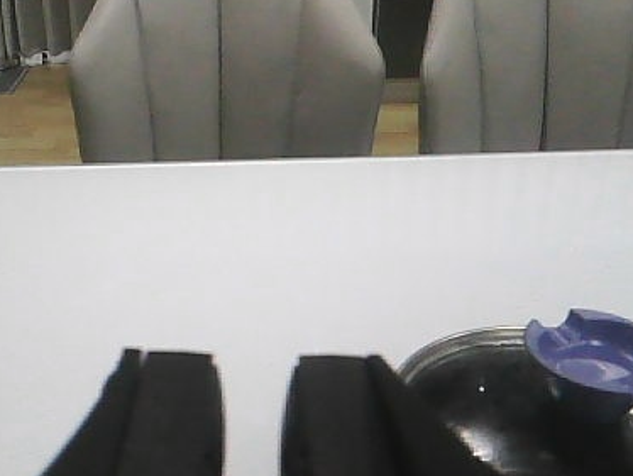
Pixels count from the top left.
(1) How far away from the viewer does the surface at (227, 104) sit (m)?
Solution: I'd say 1.356 m.
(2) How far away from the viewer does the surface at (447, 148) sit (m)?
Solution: I'd say 1.306 m.
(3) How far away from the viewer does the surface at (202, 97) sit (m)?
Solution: I'd say 1.332 m.
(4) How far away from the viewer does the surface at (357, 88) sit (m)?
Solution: I'd say 1.270 m.
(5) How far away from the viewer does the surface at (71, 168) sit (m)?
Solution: I'd say 0.847 m.
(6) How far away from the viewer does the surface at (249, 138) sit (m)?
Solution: I'd say 1.364 m.
